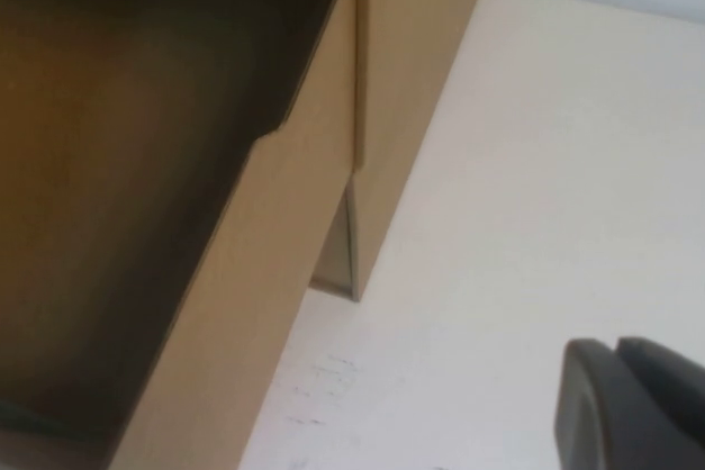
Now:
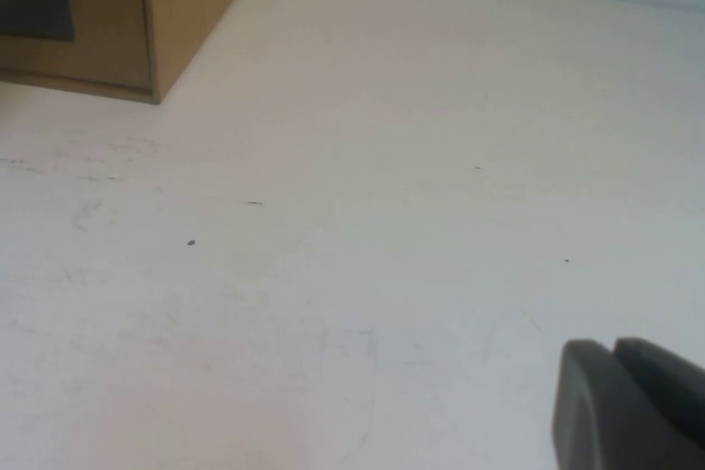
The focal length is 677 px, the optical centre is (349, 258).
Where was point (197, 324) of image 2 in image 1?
out of view
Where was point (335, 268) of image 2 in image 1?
out of view
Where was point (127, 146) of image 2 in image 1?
[329, 371]
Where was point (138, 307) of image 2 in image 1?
out of view
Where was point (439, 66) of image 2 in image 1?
[658, 229]
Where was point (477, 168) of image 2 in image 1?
hidden
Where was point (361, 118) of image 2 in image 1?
[558, 329]
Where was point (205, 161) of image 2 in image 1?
[398, 398]
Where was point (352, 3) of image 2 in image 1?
[569, 97]
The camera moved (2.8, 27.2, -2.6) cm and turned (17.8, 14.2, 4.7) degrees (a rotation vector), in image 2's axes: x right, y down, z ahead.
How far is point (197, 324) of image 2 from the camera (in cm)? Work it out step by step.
Match in image 1: out of view, so can't triangulate
Depth: about 30.0 cm
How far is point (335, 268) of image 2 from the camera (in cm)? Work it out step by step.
Match in image 1: out of view, so can't triangulate
Depth: about 33.8 cm
